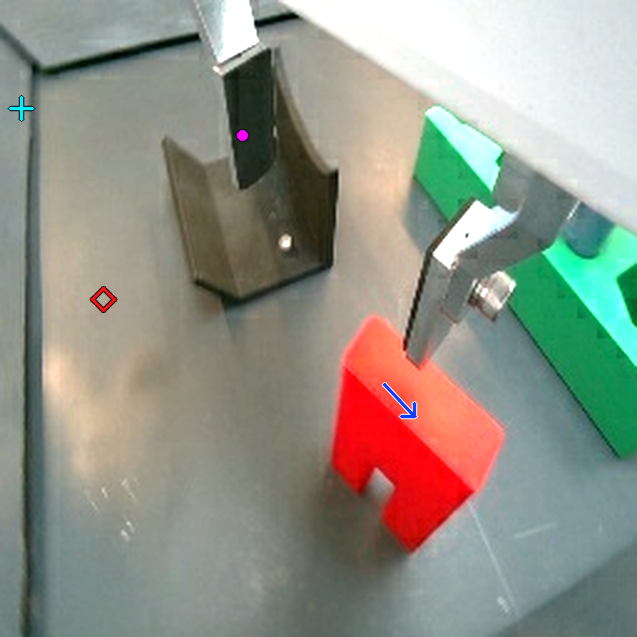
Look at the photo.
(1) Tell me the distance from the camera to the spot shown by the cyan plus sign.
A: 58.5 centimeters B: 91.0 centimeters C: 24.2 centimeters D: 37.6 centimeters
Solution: D
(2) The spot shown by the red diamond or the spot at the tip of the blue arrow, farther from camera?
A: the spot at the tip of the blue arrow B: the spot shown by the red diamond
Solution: B
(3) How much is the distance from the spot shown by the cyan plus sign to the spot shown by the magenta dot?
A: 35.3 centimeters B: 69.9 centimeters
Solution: A
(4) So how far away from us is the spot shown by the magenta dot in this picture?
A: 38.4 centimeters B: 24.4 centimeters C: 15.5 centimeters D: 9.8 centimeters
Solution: C
